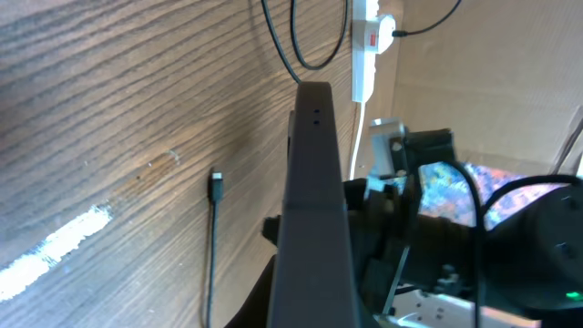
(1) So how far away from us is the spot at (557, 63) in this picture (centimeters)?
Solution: 64.7
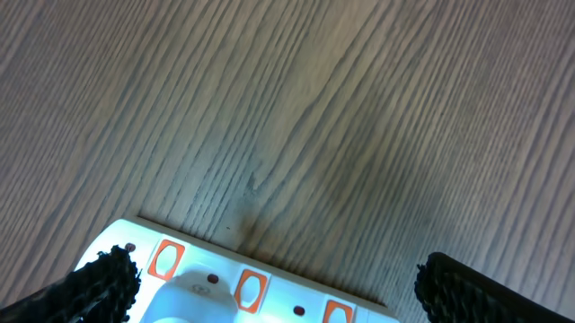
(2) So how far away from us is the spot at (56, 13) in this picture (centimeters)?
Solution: 22.4
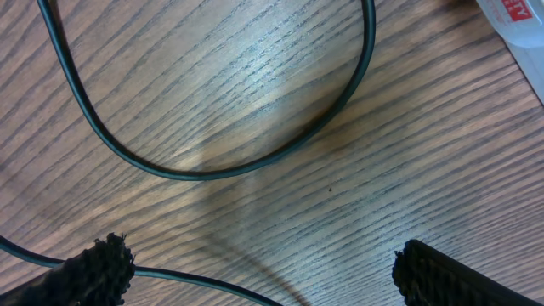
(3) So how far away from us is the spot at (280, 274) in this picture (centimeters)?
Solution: 16.4
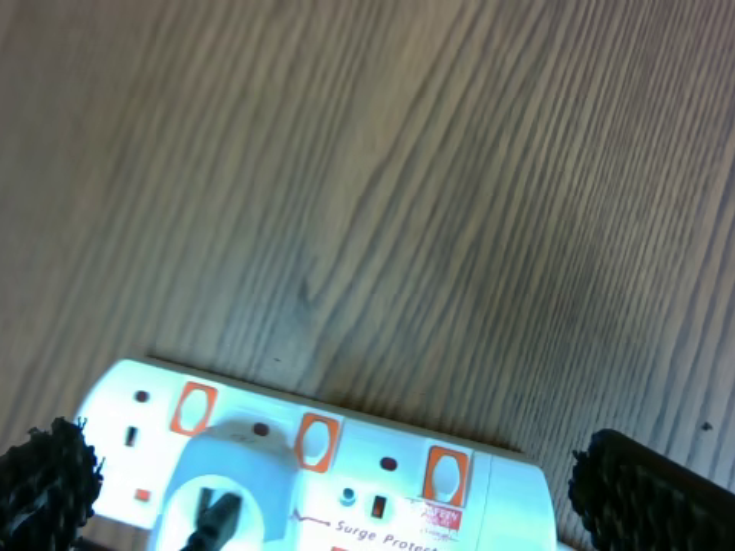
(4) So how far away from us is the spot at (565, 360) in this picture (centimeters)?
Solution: 22.4
